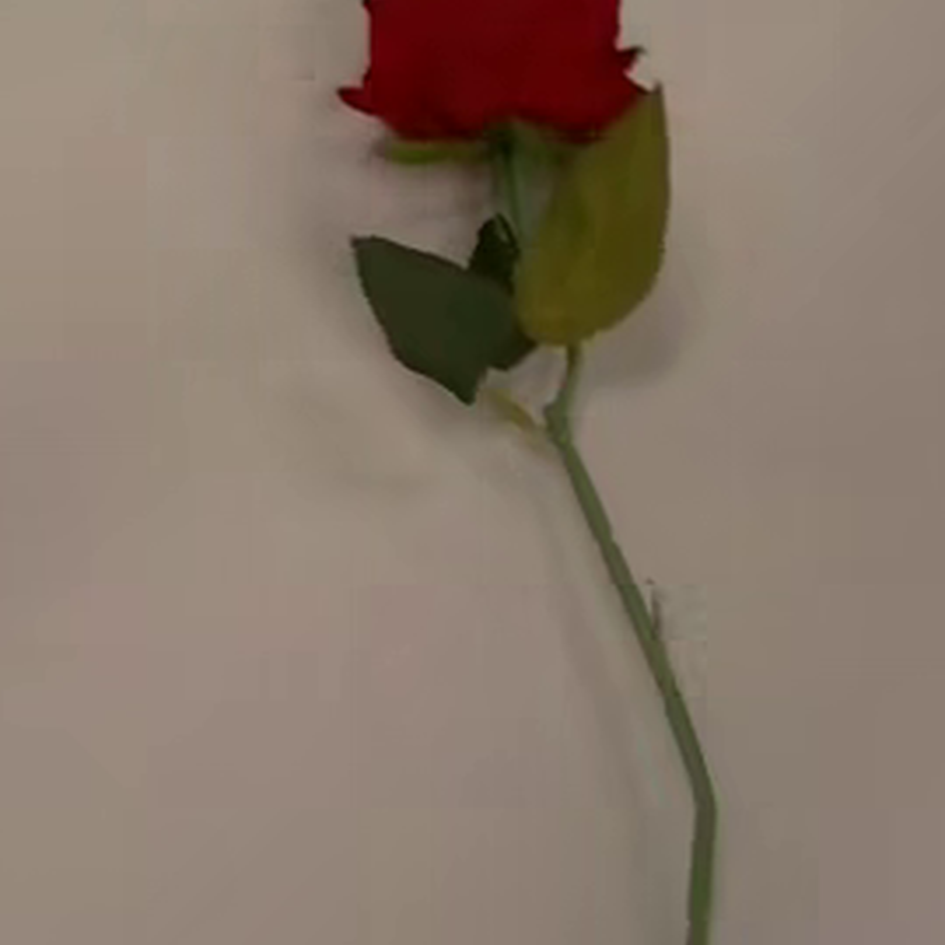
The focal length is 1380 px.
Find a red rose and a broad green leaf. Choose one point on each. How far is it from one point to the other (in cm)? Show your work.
Red rose: pixel (474, 22), depth: about 37.6 cm
Broad green leaf: pixel (596, 246), depth: about 37.3 cm
Gap across the image: about 7.0 cm
Depth gap = 37.6 - 37.3 = 0.3 cm
Distance = sqrt(gap across the image^2 + depth gap^2) = sqrt(7.0^2 + 0.3^2) = 7.0 cm
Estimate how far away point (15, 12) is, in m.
0.414
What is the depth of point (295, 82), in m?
0.424
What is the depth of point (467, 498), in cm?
37.4
